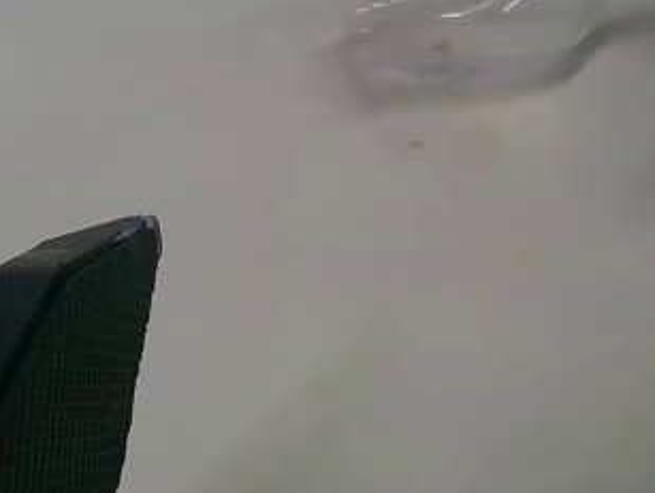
A string stretched from the point at <525, 154> to the point at <489, 229> would measure 1.6 inches.
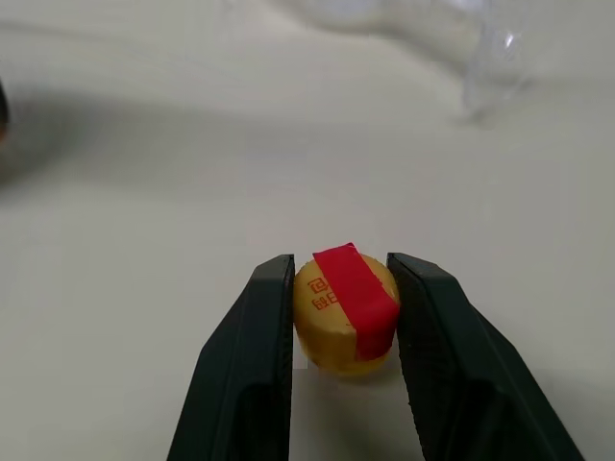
A string stretched from the point at <317, 27> to the point at <449, 358> would measure 8.3 inches.
